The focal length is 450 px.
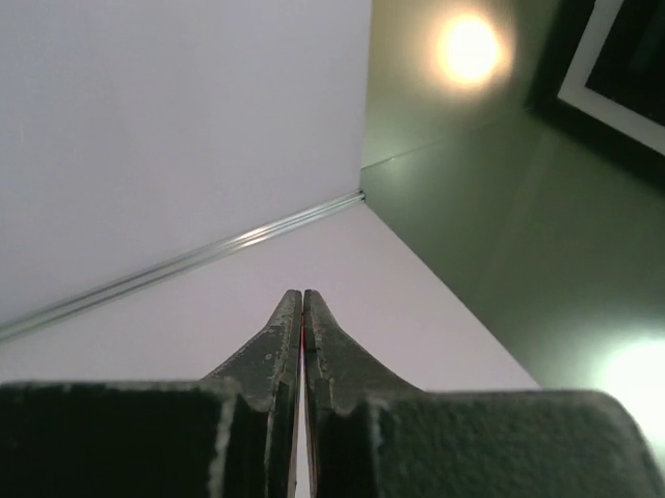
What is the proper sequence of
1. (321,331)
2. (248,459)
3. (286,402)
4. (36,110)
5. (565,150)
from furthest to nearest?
(565,150) → (36,110) → (321,331) → (286,402) → (248,459)

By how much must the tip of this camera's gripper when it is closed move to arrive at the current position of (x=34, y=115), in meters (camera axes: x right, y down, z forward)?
(-0.453, -0.225, 0.515)

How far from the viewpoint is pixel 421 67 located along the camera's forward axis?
1118mm

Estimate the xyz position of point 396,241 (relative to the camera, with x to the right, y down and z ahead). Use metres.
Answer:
(0.149, -0.018, 1.073)

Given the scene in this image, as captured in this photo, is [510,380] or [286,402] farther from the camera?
[510,380]

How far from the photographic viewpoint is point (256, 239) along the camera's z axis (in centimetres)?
106.9

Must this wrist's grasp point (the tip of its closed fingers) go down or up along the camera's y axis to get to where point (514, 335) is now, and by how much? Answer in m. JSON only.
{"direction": "down", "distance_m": 0.156}

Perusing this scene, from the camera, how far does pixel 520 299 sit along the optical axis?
97.3cm

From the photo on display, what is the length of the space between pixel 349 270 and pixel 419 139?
50.1 cm

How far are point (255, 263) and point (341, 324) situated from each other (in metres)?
0.256

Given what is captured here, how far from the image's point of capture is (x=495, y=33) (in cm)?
116.6

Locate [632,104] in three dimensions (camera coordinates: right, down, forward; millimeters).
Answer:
(865, -420, 1332)

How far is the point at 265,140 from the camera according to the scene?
0.923 meters

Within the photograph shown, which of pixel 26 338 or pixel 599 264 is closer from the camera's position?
pixel 26 338

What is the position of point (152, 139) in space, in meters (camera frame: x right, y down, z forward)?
(-0.328, -0.199, 0.791)

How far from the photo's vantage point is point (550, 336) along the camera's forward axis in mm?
908

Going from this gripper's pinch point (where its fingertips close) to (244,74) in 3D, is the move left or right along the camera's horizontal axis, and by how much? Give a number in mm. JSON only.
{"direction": "left", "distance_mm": 150}

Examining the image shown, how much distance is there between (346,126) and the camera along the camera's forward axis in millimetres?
1011

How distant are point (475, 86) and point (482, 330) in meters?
0.712

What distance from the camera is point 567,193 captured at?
1.217 m

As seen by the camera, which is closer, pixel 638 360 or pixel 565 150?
pixel 638 360

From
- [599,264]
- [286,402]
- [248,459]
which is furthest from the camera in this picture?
[599,264]

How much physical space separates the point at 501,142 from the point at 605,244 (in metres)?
0.445

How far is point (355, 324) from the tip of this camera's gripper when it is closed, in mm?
785

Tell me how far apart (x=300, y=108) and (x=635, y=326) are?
81.0cm

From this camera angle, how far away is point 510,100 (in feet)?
4.529

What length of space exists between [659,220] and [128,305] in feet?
4.213
